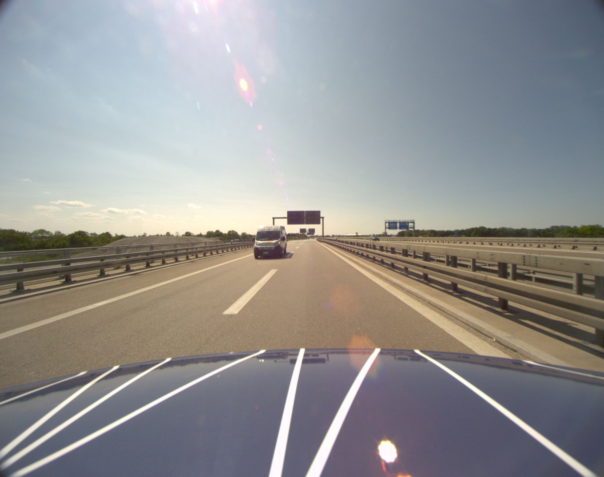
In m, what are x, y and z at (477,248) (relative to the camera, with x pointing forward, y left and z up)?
(23.35, -18.44, -1.03)

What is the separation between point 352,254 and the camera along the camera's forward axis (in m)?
17.6

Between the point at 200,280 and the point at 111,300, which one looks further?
the point at 200,280

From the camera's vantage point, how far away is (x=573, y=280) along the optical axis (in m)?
2.70

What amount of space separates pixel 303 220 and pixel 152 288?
5991 centimetres

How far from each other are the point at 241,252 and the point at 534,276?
78.2ft

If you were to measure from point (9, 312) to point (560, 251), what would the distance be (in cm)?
3071

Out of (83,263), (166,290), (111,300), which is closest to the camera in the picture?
(111,300)

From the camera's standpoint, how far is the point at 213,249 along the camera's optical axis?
64.6 ft

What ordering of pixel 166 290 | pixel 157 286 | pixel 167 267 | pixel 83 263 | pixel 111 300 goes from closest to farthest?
1. pixel 111 300
2. pixel 166 290
3. pixel 157 286
4. pixel 83 263
5. pixel 167 267

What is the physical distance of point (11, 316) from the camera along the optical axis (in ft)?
17.3

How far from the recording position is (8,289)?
632 cm

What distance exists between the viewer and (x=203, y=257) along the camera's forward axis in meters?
18.4

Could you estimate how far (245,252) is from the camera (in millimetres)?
23900

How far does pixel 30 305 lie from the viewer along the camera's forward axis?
20.3 feet

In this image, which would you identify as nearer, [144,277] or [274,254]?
[144,277]

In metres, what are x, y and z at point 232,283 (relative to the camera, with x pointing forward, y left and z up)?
(8.29, 2.60, -1.66)

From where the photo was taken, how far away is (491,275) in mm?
6447

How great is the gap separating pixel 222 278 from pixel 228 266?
154 inches

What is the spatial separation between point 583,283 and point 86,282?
13300 millimetres

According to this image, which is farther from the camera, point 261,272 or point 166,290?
point 261,272

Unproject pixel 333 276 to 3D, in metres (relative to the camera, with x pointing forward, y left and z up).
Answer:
(8.97, -1.25, -1.50)

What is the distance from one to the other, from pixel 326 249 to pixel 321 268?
520 inches
